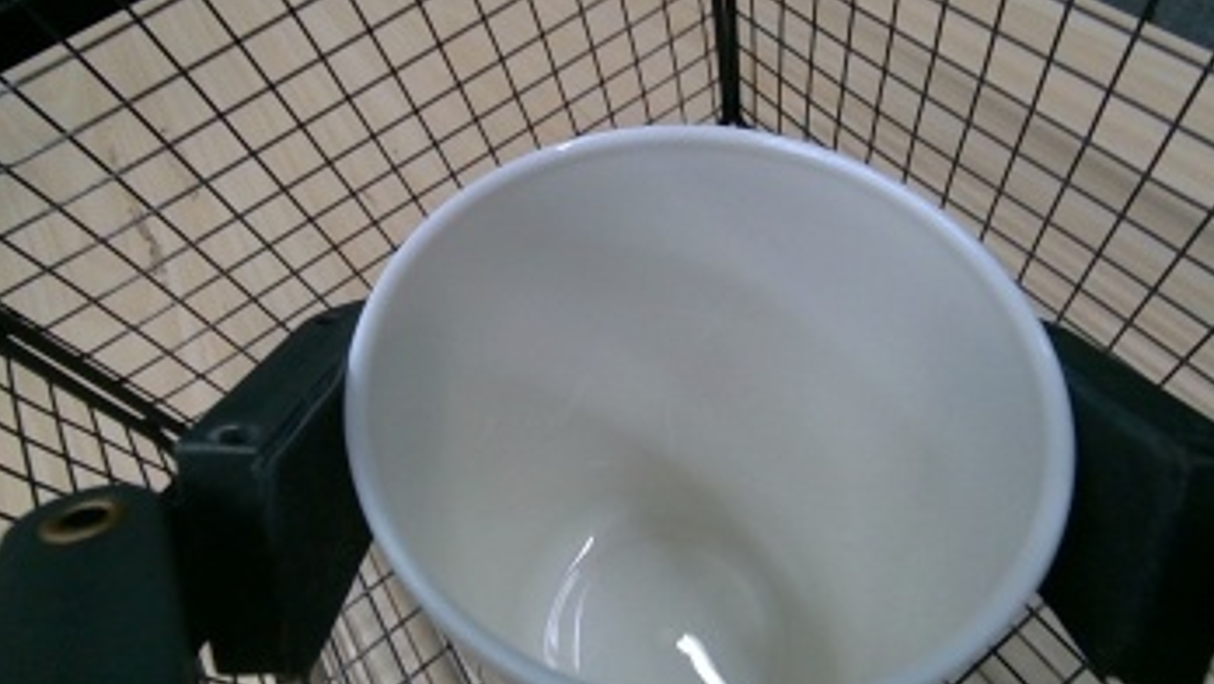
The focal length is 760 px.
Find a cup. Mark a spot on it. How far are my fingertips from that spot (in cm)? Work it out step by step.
Where the fingertips would meet: at (658, 330), depth ≈ 11.2 cm
Cup: at (709, 427), depth ≈ 10.9 cm
Ahead = object depth - fingertip depth = 10.9 - 11.2 = -0.3 cm
Right of the fingertips ≈ 0.7 cm
Down from the fingertips ≈ 1.4 cm
Distance = √(ahead² + right² + down²) = √((-0.3)² + 0.7² + 1.4²) = 1.6 cm
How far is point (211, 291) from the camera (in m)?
0.278
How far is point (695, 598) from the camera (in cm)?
11.4
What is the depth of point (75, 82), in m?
0.376
